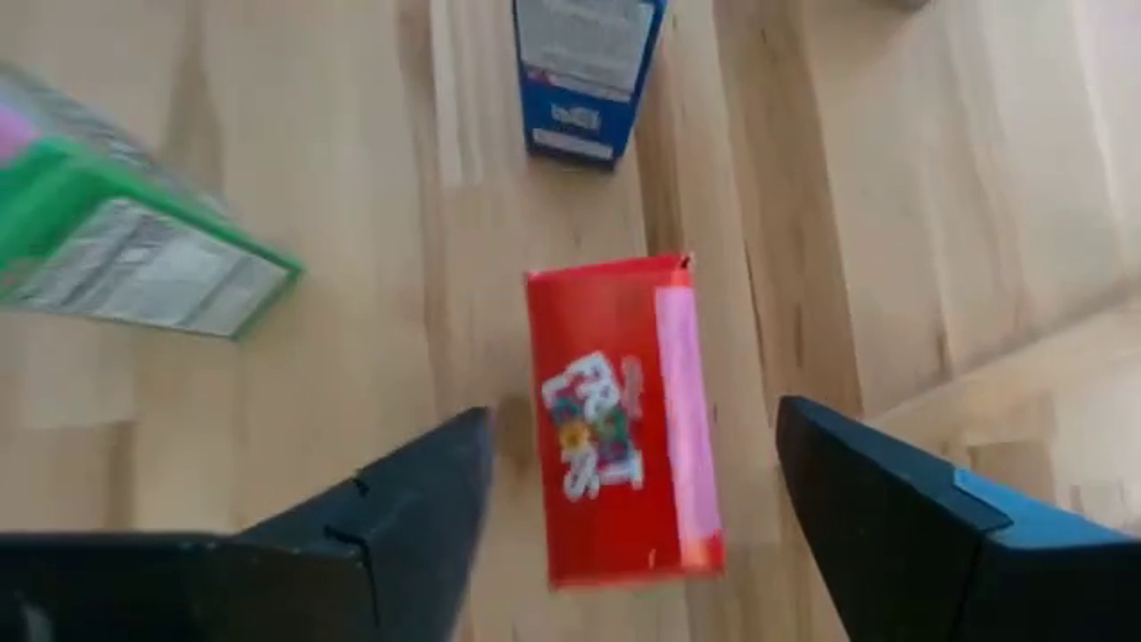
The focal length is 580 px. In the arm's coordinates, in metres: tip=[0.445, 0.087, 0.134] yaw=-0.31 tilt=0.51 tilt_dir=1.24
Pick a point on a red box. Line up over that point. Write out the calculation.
Red box: pixel (619, 393)
Going straight down, the gripper lands at: (630, 419)
Gap right in the image ≈ -0.002 m
Gap up in the image ≈ 0.006 m
Image right, in the arm's axes = (cos(yaw), sin(yaw)) = (cos(-0.31), sin(-0.31)) = (0.952, -0.305)
Image up, in the arm's axes = (-sin(yaw), cos(yaw)) = (0.305, 0.952)
Move = gap right × image right + gap up × image up = -0.002 × (0.952, -0.305) + 0.006 × (0.305, 0.952) = (0.000, 0.006) m
New position = tip + move = (0.445, 0.087) + (0.000, 0.006) = (0.445, 0.093) m
Length of the move = √(0.000² + 0.006²) = 0.006 m
Lined up before the move (within 0.02 m)? 0.006 < 0.02, so yes
